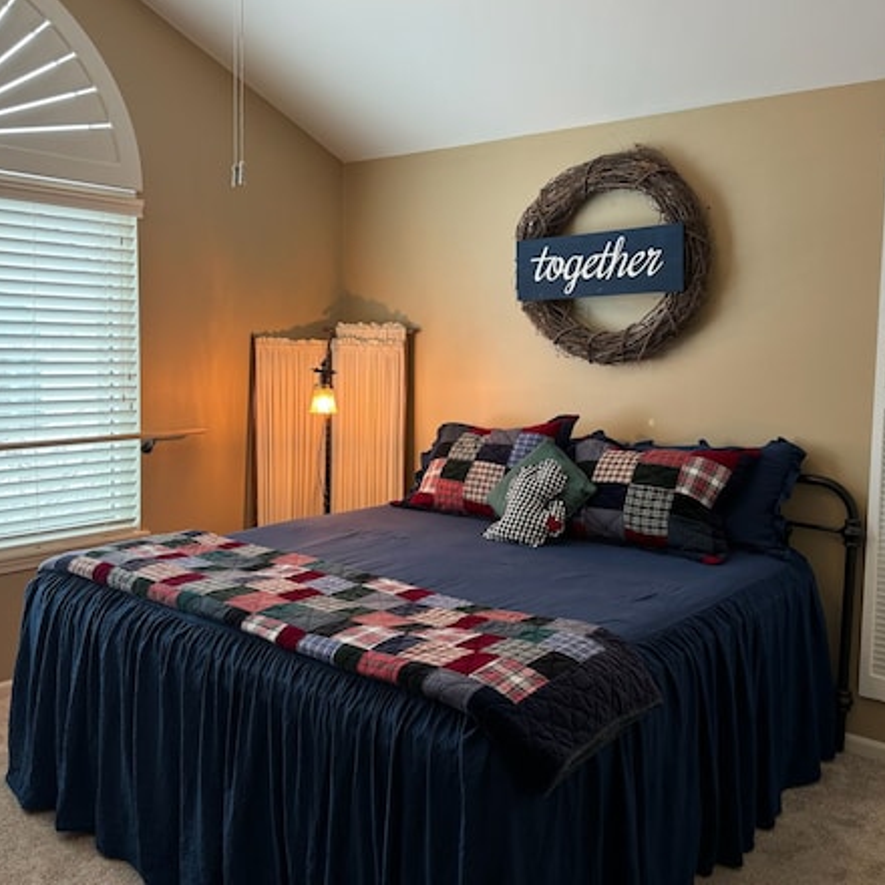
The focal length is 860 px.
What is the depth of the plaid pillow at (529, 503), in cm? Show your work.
Opposite edges: (533, 464), (533, 548)
Actual size ≈ 28.3 cm
Apparent size = 548 − 464 = 84 px
Distance from the camera = focal length × actual size / apparent size = 860 × 28.3 / 84 = 289.7 cm
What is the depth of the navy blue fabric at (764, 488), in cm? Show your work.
Opposite edges: (773, 439), (751, 552)
Actual size ≈ 38.0 cm
Apparent size = √((773 − 751)² + (552 − 439)²) = 115 px
Distance from the camera = focal length × actual size / apparent size = 860 × 38.0 / 115 = 284.2 cm
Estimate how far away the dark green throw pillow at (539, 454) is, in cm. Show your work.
Opposite edges: (496, 516), (564, 451)
Actual size ≈ 33.0 cm
Apparent size = √((564 − 496)² + (516 − 451)²) = 94 px
Distance from the camera = focal length × actual size / apparent size = 860 × 33.0 / 94 = 301.9 cm
